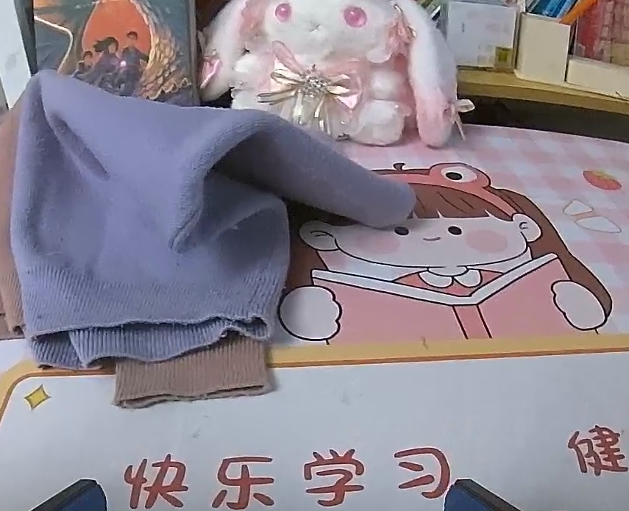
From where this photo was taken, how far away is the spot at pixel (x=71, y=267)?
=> 11.3 in or so.
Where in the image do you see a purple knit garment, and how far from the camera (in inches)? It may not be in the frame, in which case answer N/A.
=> (x=143, y=248), 12.2 in
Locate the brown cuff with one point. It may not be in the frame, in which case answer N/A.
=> (x=190, y=379)
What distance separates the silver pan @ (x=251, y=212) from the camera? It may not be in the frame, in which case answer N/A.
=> N/A
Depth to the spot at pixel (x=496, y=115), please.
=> 21.8 in, roughly.
